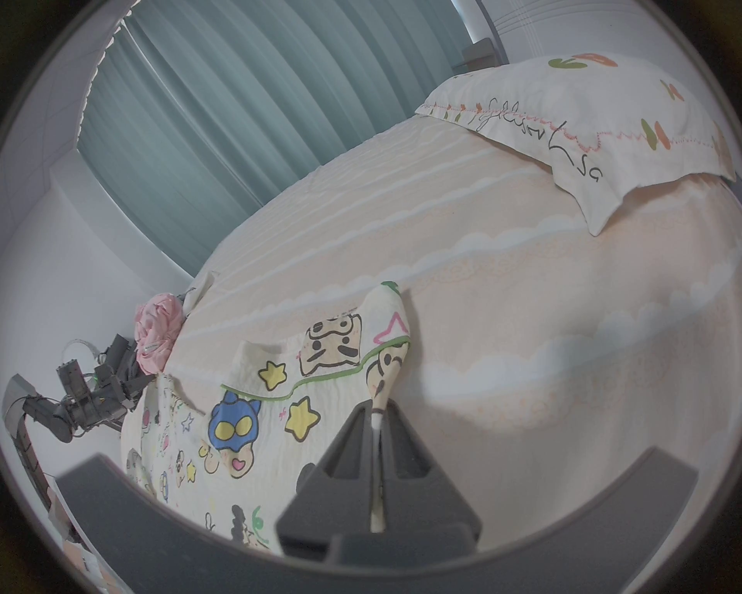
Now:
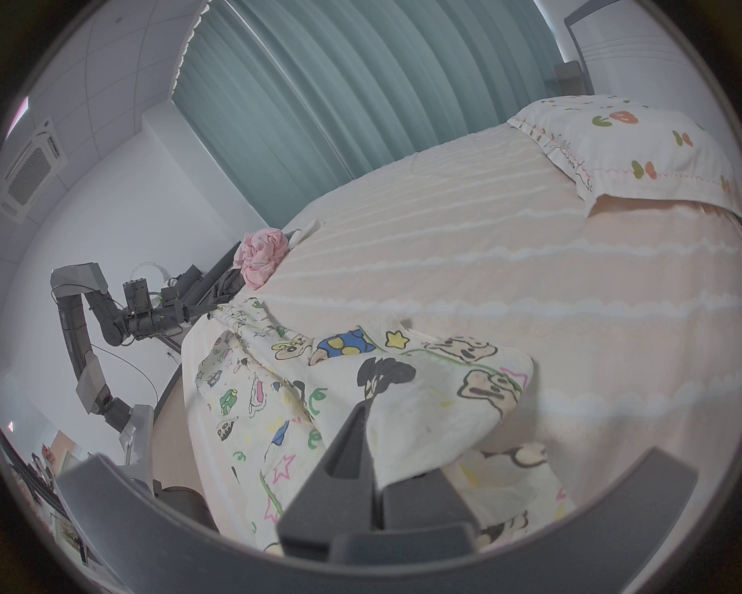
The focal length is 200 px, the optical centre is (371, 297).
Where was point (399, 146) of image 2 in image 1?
[304, 163]
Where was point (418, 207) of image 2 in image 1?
[299, 246]
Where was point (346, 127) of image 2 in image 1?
[246, 152]
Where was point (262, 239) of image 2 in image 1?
[151, 314]
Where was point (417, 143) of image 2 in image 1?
[322, 156]
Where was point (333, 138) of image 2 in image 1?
[235, 166]
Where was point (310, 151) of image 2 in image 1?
[213, 185]
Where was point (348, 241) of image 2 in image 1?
[222, 313]
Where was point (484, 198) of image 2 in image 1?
[388, 217]
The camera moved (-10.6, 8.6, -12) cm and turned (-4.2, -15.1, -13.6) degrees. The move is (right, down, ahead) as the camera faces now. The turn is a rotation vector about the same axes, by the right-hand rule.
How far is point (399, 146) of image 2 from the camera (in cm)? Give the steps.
Same point in image 1: (304, 163)
Lens distortion: too large to triangulate
Depth ≈ 117.2 cm
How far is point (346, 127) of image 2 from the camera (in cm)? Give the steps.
Same point in image 1: (246, 152)
Lens distortion: too large to triangulate
Depth ≈ 117.6 cm
